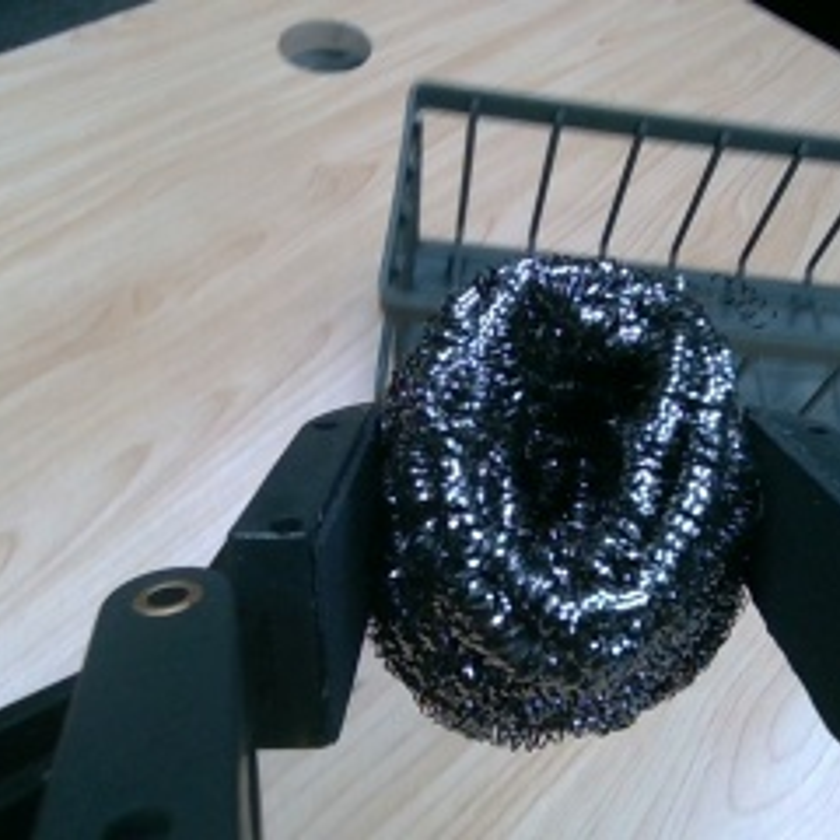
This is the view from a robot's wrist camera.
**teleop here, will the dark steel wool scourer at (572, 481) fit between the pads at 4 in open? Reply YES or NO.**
YES

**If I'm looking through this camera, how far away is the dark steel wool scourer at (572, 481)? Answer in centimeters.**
8.7

